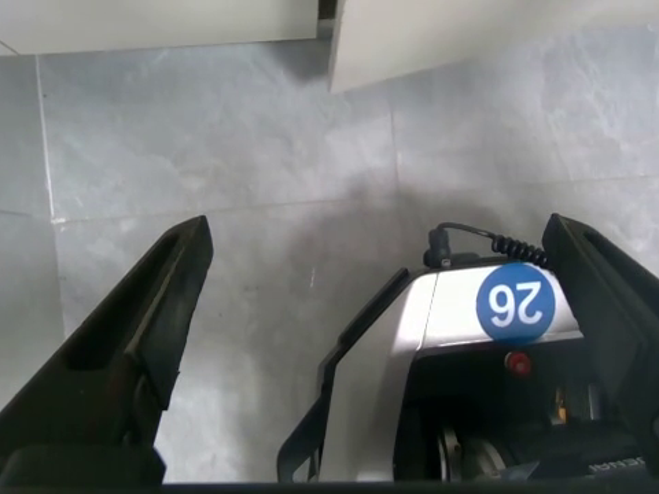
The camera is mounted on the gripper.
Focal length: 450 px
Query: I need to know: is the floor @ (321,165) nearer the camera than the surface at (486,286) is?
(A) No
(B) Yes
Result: (A)
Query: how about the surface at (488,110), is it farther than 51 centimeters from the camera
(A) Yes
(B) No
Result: (A)
